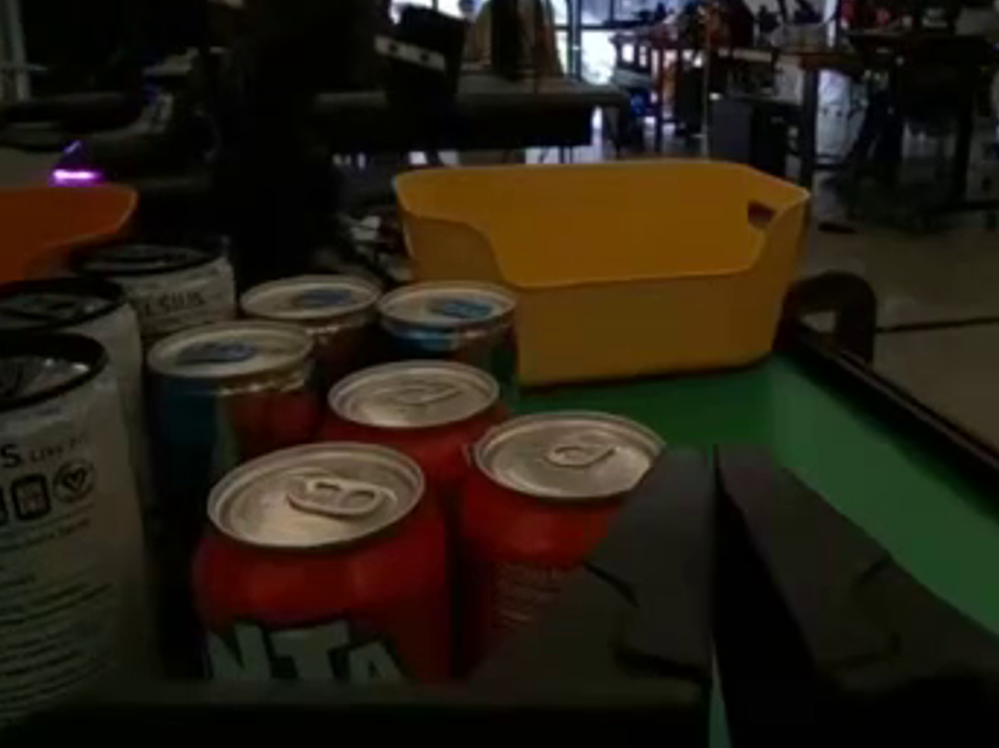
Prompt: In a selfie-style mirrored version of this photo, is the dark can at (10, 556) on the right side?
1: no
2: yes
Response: 2: yes

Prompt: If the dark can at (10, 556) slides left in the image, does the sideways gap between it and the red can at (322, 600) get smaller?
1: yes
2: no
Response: 2: no

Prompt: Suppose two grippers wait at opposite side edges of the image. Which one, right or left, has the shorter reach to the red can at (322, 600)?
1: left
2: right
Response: 1: left

